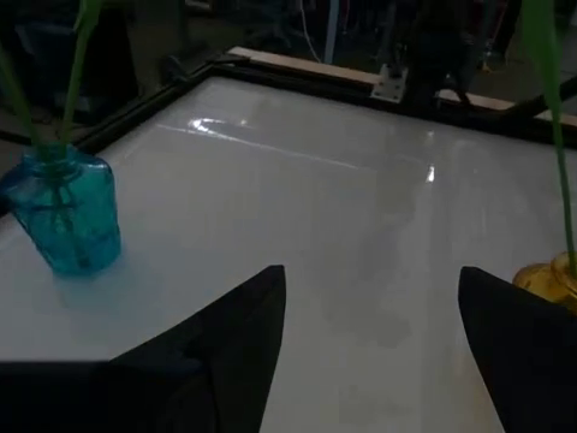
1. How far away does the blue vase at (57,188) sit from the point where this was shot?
Approx. 26.8 centimeters.
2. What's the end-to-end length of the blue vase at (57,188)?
Approx. 10.4 centimeters.
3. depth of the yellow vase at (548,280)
Approx. 26.0 centimeters.
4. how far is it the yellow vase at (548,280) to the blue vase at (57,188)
Approx. 34.3 centimeters.
